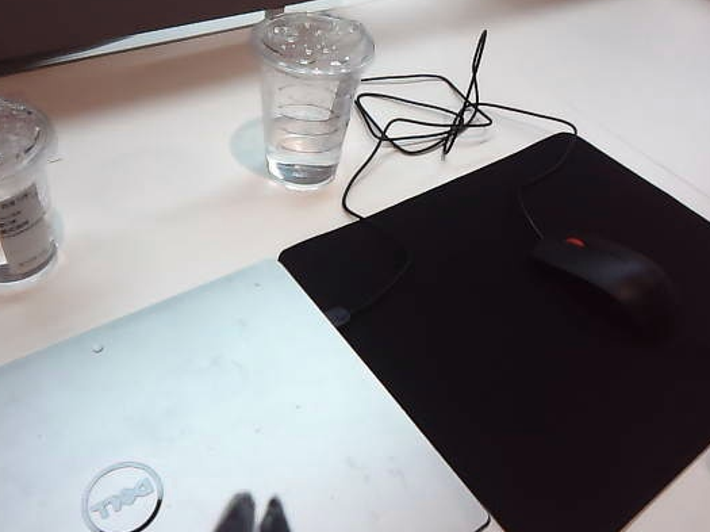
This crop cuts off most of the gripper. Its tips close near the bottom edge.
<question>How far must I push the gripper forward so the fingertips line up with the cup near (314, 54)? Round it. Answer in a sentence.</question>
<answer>The gripper's remaining advance to be level with the cup near (314, 54) is 42 centimeters.</answer>
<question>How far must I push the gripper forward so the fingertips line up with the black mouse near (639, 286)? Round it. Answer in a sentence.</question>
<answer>The gripper's remaining advance to be level with the black mouse near (639, 286) is 33 centimeters.</answer>
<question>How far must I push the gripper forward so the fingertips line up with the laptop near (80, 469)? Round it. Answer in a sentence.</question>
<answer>The gripper's remaining advance to be level with the laptop near (80, 469) is 17 centimeters.</answer>
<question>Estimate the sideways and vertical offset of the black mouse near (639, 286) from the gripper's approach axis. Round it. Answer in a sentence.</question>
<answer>The in-plane displacement from the gripper axis to the black mouse near (639, 286) amounts to 24 centimeters right and 15 centimeters down.</answer>
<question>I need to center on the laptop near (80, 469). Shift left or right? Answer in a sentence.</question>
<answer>Horizontally, the laptop near (80, 469) is offset from the gripper to the left.</answer>
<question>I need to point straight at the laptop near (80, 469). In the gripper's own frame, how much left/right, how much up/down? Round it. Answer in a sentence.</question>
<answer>Aligning the claw with the laptop near (80, 469) in the end effector's frame takes 12 centimeters left and 17 centimeters down.</answer>
